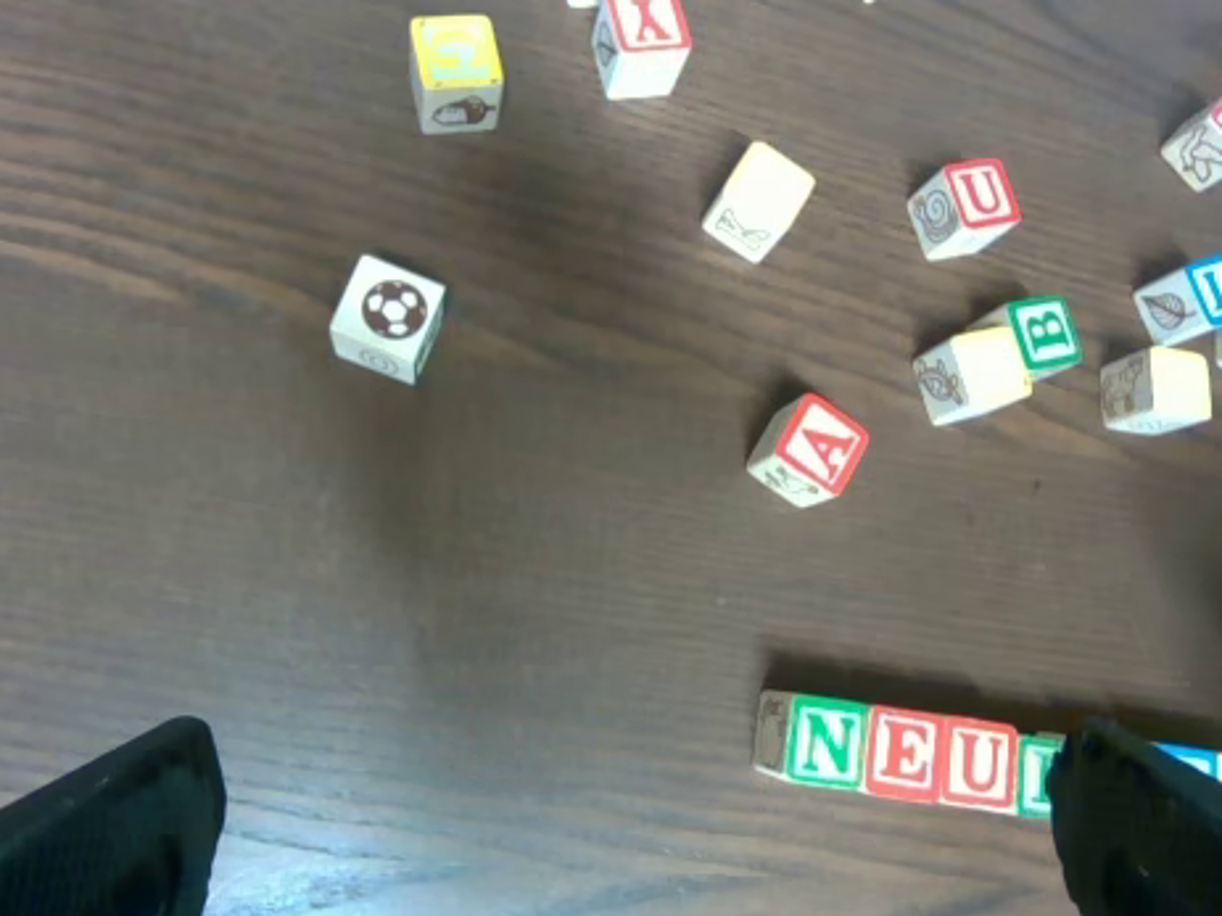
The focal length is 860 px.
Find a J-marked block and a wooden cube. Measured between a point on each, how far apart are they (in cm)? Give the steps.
J-marked block: pixel (1154, 384), depth: about 36.1 cm
Wooden cube: pixel (748, 217), depth: about 33.9 cm
Gap in the image plane: about 18.7 cm
Depth gap = 36.1 - 33.9 = 2.2 cm
Total distance = sqrt(gap in the image plane^2 + depth gap^2) = sqrt(18.7^2 + 2.2^2) = 18.8 cm
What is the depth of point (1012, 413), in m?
0.377
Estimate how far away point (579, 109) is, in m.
0.358
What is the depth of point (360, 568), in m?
0.301
